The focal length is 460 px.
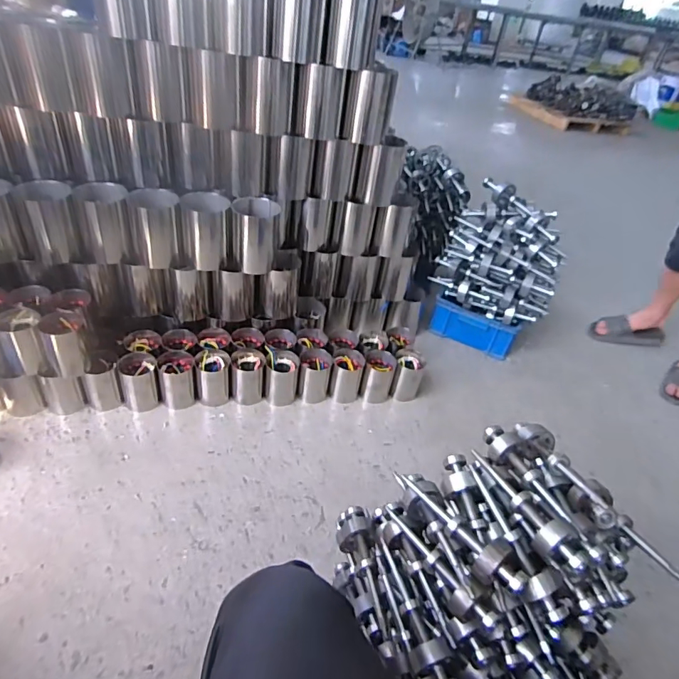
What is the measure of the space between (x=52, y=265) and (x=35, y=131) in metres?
0.300

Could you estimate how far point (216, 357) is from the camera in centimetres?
121.1

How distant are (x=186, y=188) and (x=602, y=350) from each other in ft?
4.728

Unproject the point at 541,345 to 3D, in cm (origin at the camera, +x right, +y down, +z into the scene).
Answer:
(74.2, 2.2, 168.6)

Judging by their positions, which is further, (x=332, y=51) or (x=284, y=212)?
(x=284, y=212)

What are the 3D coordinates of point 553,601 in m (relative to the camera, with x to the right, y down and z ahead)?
(0.242, 0.296, 0.520)

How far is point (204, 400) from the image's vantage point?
3.986 feet

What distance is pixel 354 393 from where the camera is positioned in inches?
51.04

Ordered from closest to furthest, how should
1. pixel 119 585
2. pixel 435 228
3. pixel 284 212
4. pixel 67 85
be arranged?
pixel 119 585
pixel 67 85
pixel 284 212
pixel 435 228

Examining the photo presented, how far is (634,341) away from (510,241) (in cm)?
65.0

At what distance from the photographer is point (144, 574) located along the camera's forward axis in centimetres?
88.4

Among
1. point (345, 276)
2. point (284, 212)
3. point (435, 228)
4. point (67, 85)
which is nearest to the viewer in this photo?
point (67, 85)

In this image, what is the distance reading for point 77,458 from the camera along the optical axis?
1053 mm

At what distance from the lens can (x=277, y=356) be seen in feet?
4.058

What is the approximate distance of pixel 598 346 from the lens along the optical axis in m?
1.637

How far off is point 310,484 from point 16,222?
0.908 metres

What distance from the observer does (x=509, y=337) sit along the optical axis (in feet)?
4.880

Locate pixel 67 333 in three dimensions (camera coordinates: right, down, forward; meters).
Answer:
(-0.611, -0.014, 1.036)

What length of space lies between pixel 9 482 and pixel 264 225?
0.792 metres

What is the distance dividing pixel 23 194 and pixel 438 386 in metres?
1.188

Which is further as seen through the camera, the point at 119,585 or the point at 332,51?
the point at 332,51

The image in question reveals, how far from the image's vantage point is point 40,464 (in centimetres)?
102.0

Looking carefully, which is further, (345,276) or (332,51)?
(345,276)
